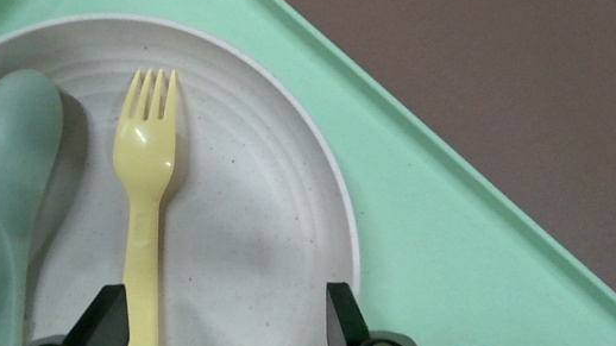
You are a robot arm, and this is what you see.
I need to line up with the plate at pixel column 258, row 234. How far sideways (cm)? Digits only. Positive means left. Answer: -1.2
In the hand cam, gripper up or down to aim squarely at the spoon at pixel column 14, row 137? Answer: up
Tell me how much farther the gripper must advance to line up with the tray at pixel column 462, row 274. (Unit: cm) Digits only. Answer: 3.3
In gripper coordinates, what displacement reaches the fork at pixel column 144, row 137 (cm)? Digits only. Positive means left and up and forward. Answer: (3.4, 5.7, 2.5)
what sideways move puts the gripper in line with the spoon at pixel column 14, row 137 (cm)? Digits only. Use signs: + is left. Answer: 7.7
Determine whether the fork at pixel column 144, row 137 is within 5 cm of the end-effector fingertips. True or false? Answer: false
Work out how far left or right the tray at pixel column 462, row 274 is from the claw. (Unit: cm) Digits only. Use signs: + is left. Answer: -9.9
